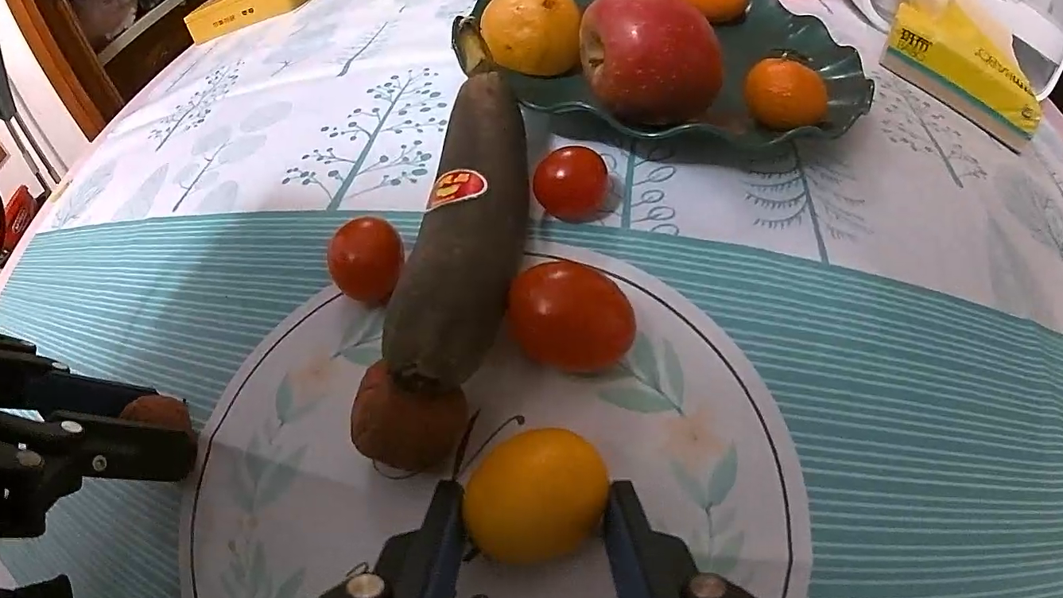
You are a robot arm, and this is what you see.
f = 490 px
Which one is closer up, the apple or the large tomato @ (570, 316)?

large tomato

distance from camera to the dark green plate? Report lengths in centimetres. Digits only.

22.2

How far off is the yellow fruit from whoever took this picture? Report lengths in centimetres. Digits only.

10.4

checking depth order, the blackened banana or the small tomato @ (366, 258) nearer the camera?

blackened banana

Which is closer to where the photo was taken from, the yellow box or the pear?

pear

